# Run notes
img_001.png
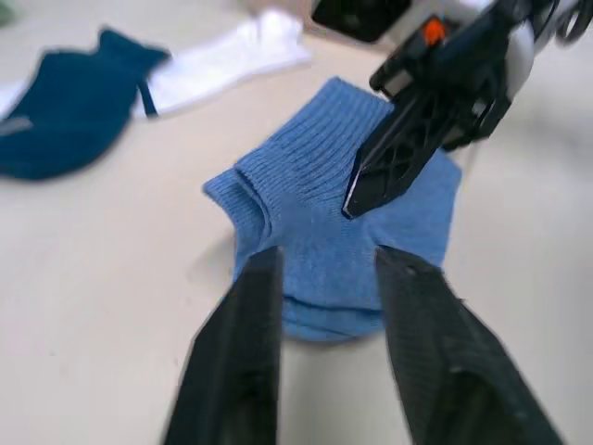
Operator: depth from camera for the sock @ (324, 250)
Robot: 6.0 inches.
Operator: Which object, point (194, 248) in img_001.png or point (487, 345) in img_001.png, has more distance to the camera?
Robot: Point (194, 248) in img_001.png.
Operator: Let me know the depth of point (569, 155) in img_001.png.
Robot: 10.9 inches.
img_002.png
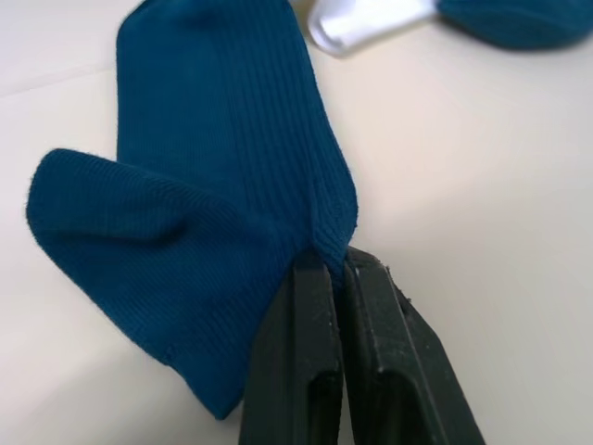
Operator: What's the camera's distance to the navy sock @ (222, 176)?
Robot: 4.4 inches.
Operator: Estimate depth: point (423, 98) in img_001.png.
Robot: 6.5 inches.
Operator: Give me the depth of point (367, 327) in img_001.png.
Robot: 6.3 inches.
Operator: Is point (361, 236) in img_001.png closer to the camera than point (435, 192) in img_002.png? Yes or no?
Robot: No.
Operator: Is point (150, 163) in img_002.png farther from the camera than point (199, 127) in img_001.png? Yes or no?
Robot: No.
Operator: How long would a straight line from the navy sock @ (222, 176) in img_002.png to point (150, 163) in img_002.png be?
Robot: 1.1 inches.
